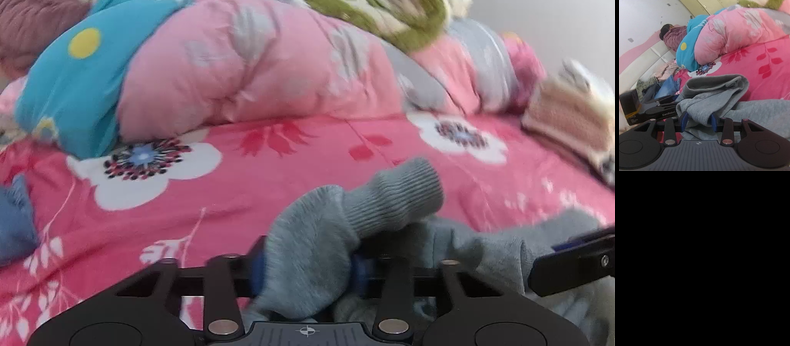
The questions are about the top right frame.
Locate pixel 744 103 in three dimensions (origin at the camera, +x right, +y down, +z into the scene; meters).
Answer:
(0.076, 0.033, 0.174)

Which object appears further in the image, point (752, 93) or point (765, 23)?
point (765, 23)

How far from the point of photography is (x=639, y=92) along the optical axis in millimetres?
721

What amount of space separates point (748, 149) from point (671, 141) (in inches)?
1.98

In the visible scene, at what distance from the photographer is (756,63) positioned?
0.34 m

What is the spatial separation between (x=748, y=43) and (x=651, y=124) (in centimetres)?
51.7

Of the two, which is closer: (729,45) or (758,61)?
(758,61)

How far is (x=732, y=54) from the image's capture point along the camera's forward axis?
495 millimetres

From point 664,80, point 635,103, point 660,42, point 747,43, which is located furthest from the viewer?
point 660,42

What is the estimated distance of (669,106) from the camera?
7.73 inches

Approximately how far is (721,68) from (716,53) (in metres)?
0.11

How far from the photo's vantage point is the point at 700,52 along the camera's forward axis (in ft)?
1.76

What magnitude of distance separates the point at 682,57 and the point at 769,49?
0.53 meters

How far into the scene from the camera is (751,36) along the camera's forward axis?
394 mm

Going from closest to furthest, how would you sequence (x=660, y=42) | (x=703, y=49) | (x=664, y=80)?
(x=703, y=49) < (x=664, y=80) < (x=660, y=42)

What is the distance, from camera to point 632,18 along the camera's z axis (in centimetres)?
87.8

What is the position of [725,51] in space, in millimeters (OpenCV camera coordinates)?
(120, -189, 524)

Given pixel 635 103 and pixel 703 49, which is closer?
pixel 635 103

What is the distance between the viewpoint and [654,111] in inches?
7.13

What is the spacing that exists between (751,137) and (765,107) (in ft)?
0.40

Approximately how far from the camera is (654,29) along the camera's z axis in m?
1.14

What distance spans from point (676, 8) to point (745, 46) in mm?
1954

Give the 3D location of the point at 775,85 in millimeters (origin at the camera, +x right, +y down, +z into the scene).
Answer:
(192, -3, 215)
